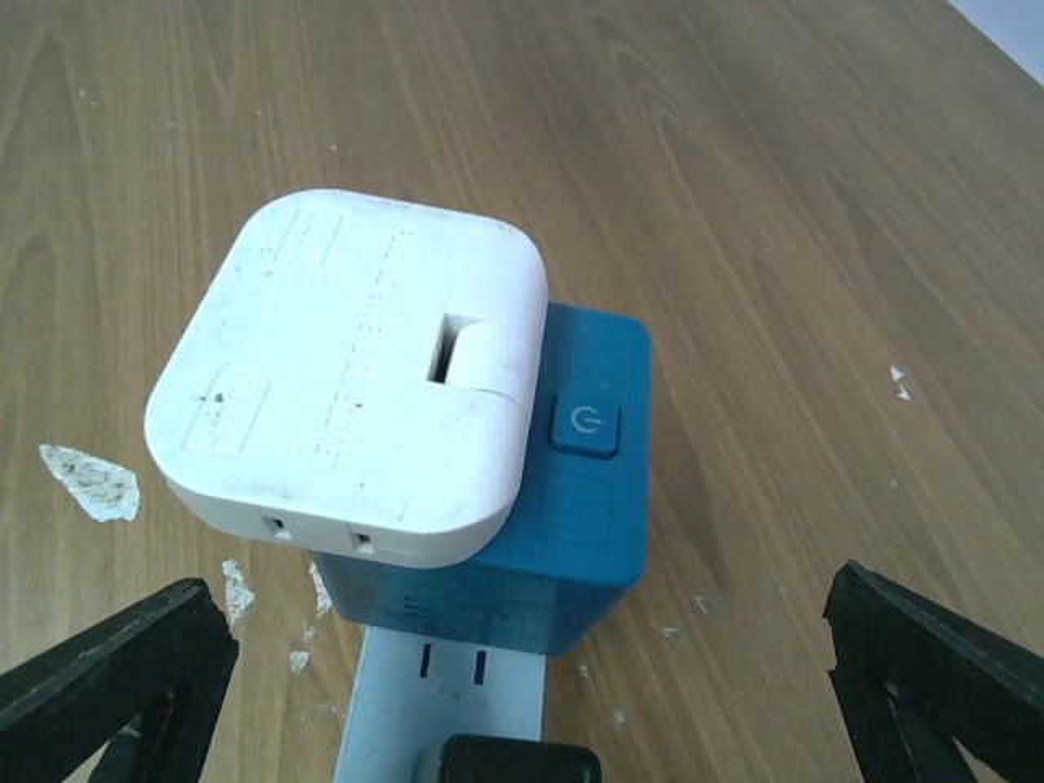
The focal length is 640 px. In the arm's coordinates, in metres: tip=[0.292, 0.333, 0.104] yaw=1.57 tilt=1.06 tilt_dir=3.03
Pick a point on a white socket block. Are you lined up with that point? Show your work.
White socket block: pixel (338, 408)
Spot straight below the gripper: (475, 689)
Offset right in the picture ≈ -0.030 m
Offset up in the picture ≈ 0.026 m
Picture right, in the arm's axes = (cos(yaw), sin(yaw)) = (cos(1.57), sin(1.57)) = (0.001, 1.000)
Picture up, in the arm's axes = (-sin(yaw), cos(yaw)) = (-1.000, 0.001)
Move = offset right · picture right + offset up · picture up = -0.030 · (0.001, 1.000) + 0.026 · (-1.000, 0.001) = (-0.026, -0.030) m
New position = tip + move = (0.292, 0.333) + (-0.026, -0.030) = (0.266, 0.303) m
Distance to move = √((-0.026)² + (-0.030)²) = 0.040 m
Lined up (within 0.02 m)? 0.040 ≥ 0.02, so no
